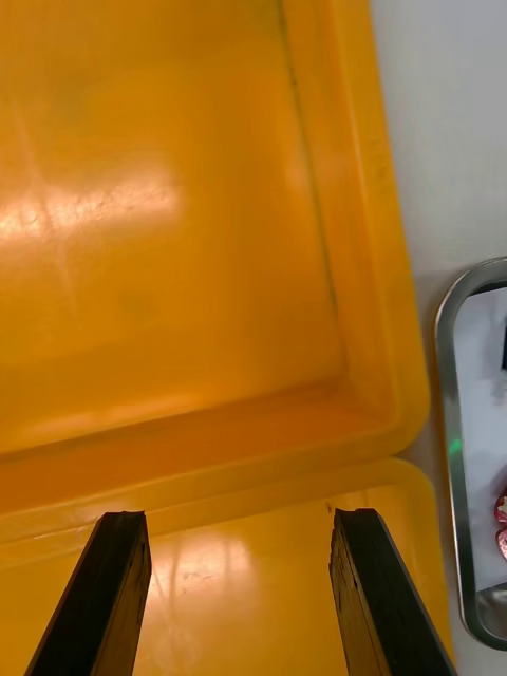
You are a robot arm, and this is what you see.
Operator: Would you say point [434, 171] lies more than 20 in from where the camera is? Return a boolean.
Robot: False
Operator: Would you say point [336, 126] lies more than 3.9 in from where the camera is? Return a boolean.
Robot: True
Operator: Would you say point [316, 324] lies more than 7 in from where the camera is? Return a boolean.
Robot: True
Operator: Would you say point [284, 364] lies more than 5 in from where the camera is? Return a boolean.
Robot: True
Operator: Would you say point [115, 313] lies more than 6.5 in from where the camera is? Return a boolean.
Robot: True
